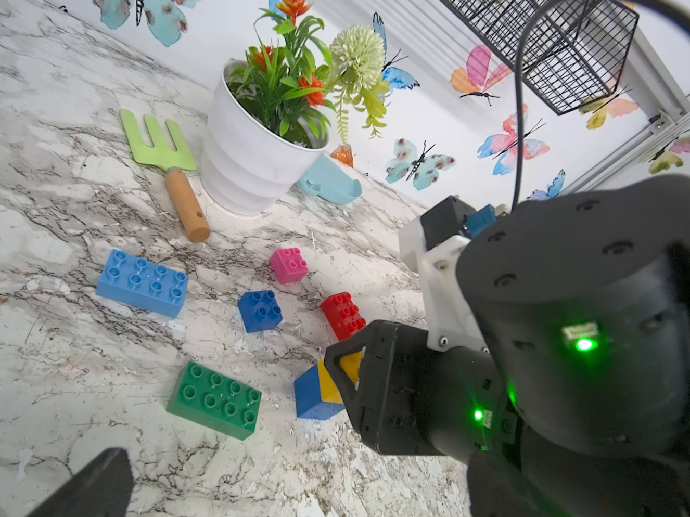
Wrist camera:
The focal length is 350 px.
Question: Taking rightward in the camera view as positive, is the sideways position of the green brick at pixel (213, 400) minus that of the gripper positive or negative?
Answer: negative

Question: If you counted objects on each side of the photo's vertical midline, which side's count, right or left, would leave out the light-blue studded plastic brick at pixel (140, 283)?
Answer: right

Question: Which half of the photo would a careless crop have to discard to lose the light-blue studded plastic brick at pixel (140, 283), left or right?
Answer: left

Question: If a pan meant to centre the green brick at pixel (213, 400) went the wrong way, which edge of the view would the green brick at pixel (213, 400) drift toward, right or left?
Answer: left

